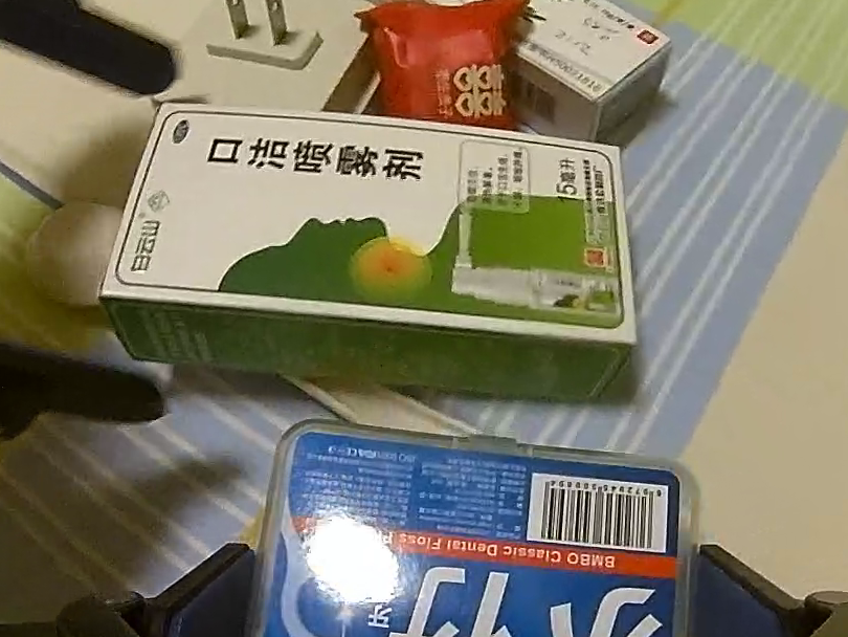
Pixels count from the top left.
Looking at the picture, what's the actual width of the cardboard box at x=436, y=256? Answer: 2.3 inches
